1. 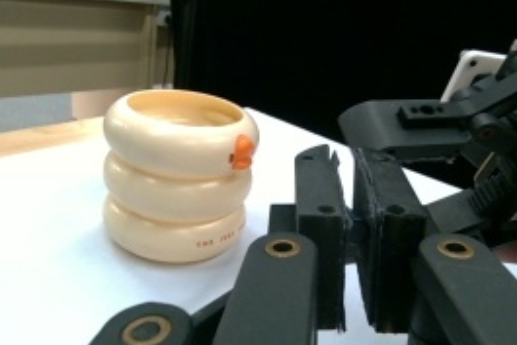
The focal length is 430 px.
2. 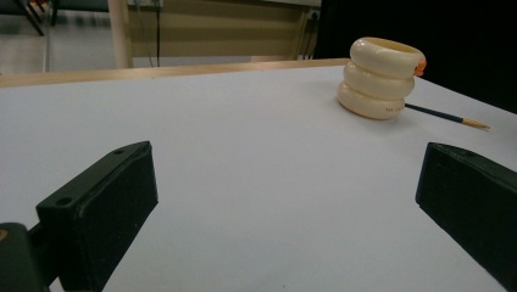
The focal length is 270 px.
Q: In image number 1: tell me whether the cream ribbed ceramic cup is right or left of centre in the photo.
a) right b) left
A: b)
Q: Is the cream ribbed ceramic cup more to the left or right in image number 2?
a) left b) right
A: b)
